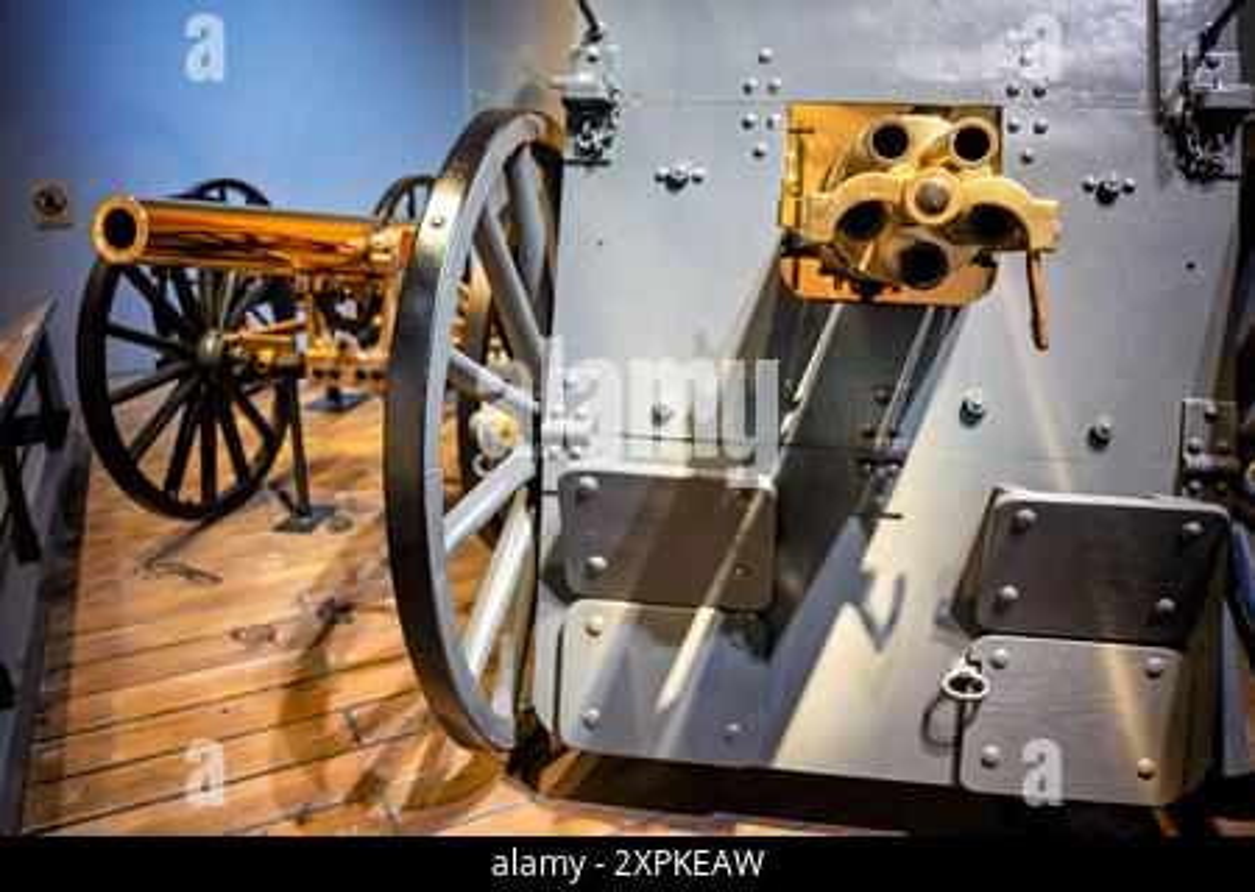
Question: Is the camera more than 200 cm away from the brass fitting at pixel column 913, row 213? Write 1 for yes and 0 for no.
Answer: 0

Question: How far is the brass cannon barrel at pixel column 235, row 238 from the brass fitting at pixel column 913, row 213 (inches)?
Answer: 77.5 in

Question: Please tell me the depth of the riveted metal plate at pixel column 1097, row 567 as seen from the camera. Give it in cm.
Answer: 215.7 cm

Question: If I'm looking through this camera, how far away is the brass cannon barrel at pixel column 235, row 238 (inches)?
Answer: 119.2 in

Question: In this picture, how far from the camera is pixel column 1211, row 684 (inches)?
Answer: 87.1 in

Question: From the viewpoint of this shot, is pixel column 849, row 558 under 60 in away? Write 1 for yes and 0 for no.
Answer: 0

